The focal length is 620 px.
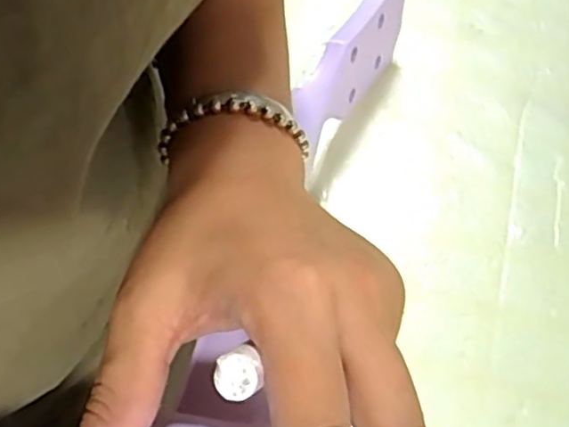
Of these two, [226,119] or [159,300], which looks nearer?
[159,300]

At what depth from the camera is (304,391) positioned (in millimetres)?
144

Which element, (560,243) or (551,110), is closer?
(560,243)

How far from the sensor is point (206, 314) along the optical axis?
0.174 metres

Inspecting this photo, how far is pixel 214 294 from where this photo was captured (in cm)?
17.2

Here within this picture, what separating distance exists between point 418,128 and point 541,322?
15.6 centimetres

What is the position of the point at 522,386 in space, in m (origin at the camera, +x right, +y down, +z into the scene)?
(0.128, 0.093, 0.318)

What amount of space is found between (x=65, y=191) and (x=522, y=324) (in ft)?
0.889

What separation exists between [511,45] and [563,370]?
0.255 metres

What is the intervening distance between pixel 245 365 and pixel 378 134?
11.85 inches

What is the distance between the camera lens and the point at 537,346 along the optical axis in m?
0.332

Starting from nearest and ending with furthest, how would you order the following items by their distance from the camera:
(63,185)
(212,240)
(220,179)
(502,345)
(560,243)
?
(63,185) → (212,240) → (220,179) → (502,345) → (560,243)

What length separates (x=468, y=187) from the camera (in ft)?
1.304

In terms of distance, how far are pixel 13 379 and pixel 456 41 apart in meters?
0.390

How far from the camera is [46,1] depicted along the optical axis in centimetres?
13.8

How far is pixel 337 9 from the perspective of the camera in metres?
0.544

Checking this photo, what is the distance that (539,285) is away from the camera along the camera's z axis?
0.351 m

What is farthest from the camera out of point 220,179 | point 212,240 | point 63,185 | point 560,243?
point 560,243

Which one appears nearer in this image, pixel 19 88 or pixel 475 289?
pixel 19 88

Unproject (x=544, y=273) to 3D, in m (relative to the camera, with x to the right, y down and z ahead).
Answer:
(0.156, 0.035, 0.358)

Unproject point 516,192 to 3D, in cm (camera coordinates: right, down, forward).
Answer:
(14.8, -1.3, 38.9)

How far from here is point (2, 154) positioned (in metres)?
0.141

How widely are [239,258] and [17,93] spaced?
2.58 inches
